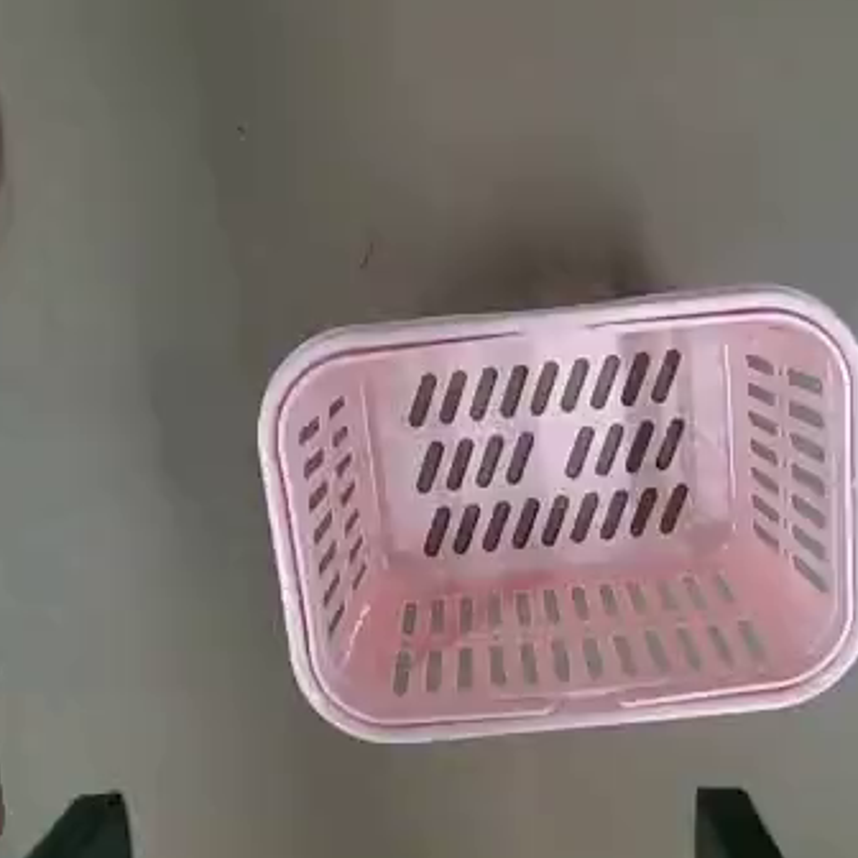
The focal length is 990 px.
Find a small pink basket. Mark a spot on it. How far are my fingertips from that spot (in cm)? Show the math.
Where the fingertips would meet: pixel (421, 797), depth ≈ 15.6 cm
Small pink basket: pixel (583, 517), depth ≈ 61.3 cm
Ahead = object depth - fingertip depth = 61.3 - 15.6 = 45.7 cm
Right of the fingertips ≈ 7.5 cm
Down from the fingertips ≈ -1.4 cm
Straight-line distance = sqrt(ahead^2 + right^2 + down^2) = sqrt(45.7^2 + 7.5^2 + (-1.4)^2) = 46.3 cm
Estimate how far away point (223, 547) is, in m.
0.62
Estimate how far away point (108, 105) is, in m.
0.56
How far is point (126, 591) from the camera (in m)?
0.63
